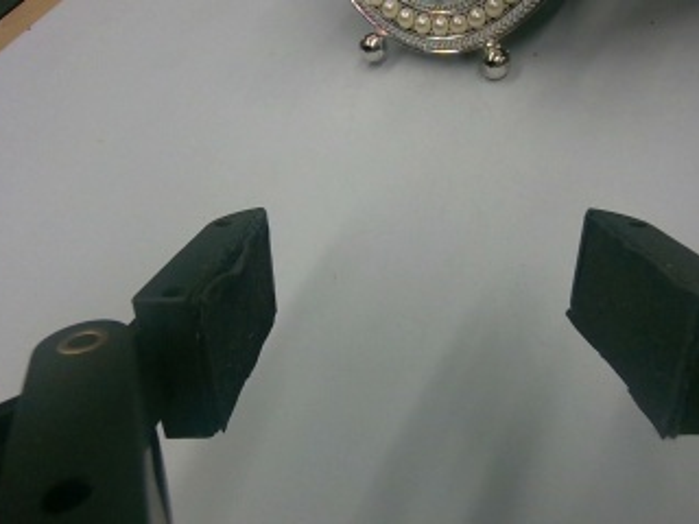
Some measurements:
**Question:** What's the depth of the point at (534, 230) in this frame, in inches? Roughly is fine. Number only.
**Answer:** 6

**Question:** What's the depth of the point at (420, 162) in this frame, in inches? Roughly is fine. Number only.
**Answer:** 7

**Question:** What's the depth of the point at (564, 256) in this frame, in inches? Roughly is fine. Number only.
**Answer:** 6

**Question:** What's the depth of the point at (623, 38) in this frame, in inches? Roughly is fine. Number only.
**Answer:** 7

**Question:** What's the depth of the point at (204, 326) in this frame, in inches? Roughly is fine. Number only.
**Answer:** 3

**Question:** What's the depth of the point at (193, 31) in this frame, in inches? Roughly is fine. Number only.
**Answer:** 11

